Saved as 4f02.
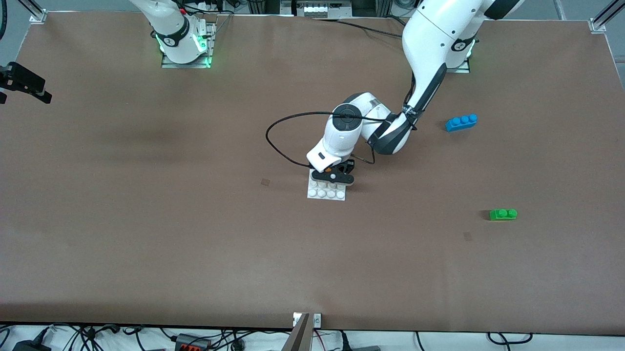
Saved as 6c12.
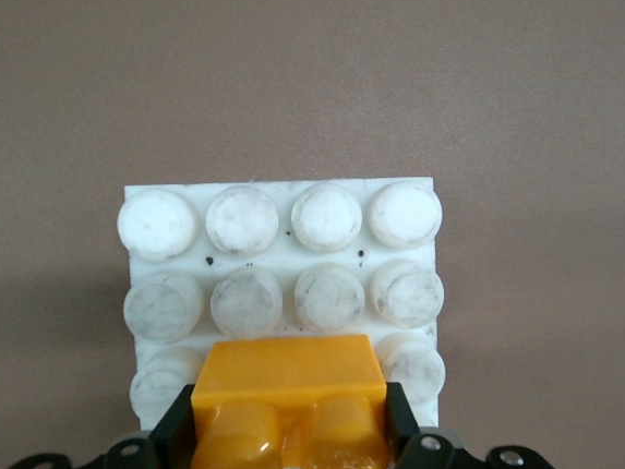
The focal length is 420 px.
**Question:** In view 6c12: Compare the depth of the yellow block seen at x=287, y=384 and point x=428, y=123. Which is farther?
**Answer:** Point x=428, y=123

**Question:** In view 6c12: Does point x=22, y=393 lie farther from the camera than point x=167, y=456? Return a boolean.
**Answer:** True

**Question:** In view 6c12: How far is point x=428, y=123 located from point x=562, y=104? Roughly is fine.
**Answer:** 0.06 m

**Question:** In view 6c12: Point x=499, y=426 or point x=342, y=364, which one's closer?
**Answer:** Point x=342, y=364

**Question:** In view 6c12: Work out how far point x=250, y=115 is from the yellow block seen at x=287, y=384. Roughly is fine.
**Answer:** 0.11 m

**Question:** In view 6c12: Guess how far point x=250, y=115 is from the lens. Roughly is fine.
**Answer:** 0.18 m

